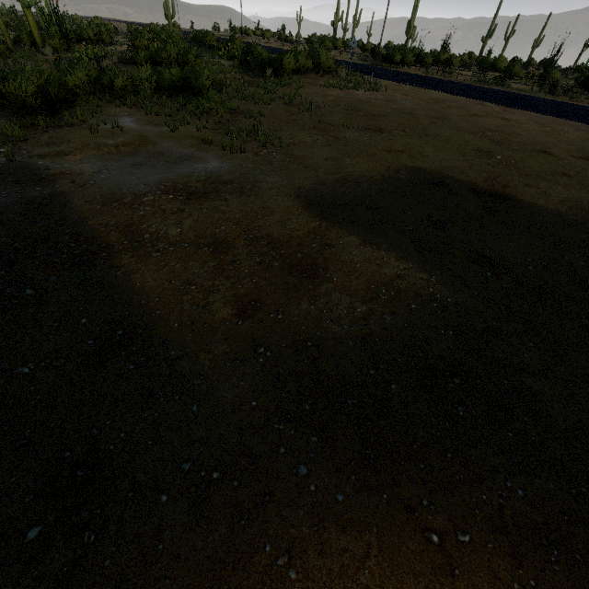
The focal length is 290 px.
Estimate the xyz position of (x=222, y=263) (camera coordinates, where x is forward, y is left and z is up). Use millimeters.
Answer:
(5422, 1330, 568)

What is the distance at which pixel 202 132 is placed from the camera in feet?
39.3

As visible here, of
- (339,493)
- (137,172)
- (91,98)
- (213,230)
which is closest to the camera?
(339,493)

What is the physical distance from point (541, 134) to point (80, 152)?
1975 cm

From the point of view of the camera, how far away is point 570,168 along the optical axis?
423 inches

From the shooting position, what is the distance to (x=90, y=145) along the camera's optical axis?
32.8ft

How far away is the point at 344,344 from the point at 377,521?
2.02m

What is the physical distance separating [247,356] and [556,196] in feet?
34.2

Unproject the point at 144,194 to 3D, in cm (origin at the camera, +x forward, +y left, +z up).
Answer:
(727, 372, 247)

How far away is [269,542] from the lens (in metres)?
2.46

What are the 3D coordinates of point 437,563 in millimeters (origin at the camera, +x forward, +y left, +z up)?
(2428, -1180, -2219)

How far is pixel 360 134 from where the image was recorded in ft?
41.7

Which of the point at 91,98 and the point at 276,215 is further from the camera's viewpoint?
the point at 91,98

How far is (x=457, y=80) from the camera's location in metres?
30.0

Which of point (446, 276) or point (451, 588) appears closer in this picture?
point (451, 588)

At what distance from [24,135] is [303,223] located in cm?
1048

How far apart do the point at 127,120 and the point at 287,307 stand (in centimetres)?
1332

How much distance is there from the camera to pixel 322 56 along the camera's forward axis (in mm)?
23344

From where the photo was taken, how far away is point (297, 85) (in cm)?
1967

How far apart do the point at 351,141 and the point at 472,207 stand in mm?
6192

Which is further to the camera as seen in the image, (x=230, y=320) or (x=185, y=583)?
(x=230, y=320)

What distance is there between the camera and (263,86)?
19484mm

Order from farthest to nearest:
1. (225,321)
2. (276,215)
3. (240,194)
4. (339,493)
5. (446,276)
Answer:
(240,194)
(276,215)
(446,276)
(225,321)
(339,493)
